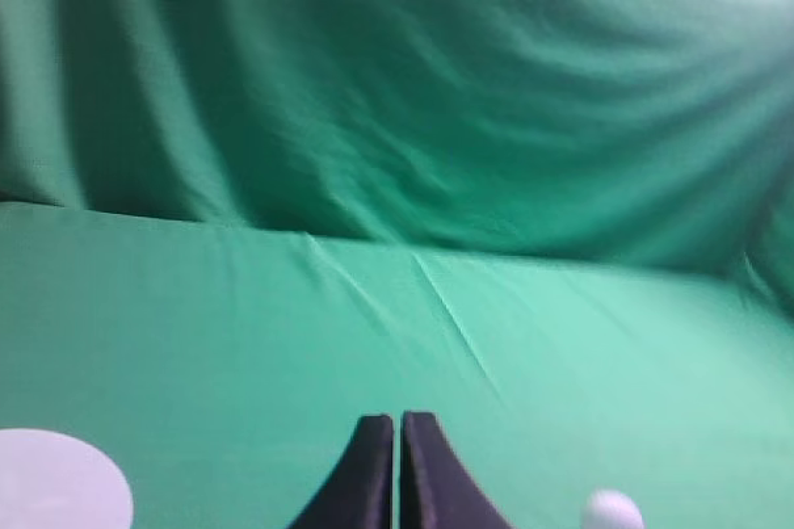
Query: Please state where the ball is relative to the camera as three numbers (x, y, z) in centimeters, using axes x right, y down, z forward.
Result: (14.0, 14.3, 40.8)
